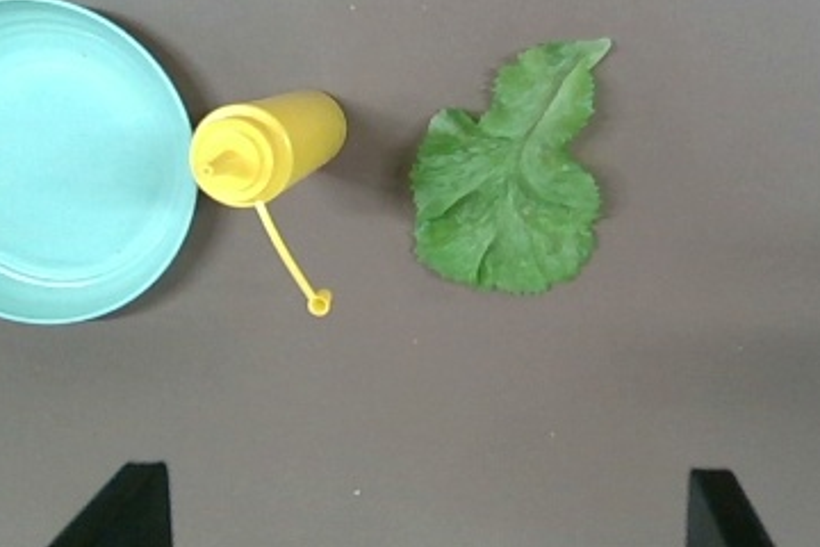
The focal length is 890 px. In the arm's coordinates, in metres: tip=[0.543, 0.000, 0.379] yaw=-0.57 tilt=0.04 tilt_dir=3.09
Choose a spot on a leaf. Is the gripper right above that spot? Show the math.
Leaf: pixel (506, 203)
Spot straight below the gripper: (490, 184)
Offset right in the image ~ 0.009 m
Offset up in the image ~ -0.013 m
Image right, in the arm's axes = (cos(yaw), sin(yaw)) = (cos(-0.57), sin(-0.57)) = (0.842, -0.540)
Image up, in the arm's axes = (-sin(yaw), cos(yaw)) = (0.540, 0.842)
Move = offset right * image right + offset up * image up = 0.009 * (0.842, -0.540) + (-0.013) * (0.540, 0.842) = (0.001, -0.016) m
Target = tip + move = (0.543, 0.000) + (0.001, -0.016) = (0.544, -0.016) m
Length of the move = sqrt(0.001**2 + (-0.016)**2) = 0.016 m
Lined up (within 0.02 m)? 0.016 < 0.02, so yes
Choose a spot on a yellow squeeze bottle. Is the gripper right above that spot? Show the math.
Yellow squeeze bottle: pixel (258, 147)
Spot straight below the gripper: (490, 184)
Offset right in the image ~ -0.098 m
Offset up in the image ~ 0.039 m
Image right, in the arm's axes = (cos(yaw), sin(yaw)) = (cos(-0.57), sin(-0.57)) = (0.842, -0.540)
Image up, in the arm's axes = (-sin(yaw), cos(yaw)) = (0.540, 0.842)
Move = offset right * image right + offset up * image up = -0.098 * (0.842, -0.540) + 0.039 * (0.540, 0.842) = (-0.061, 0.086) m
Target = tip + move = (0.543, 0.000) + (-0.061, 0.086) = (0.482, 0.086) m
Length of the move = sqrt((-0.061)**2 + 0.086**2) = 0.105 m
Lined up (within 0.02 m)? 0.105 >= 0.02, so no
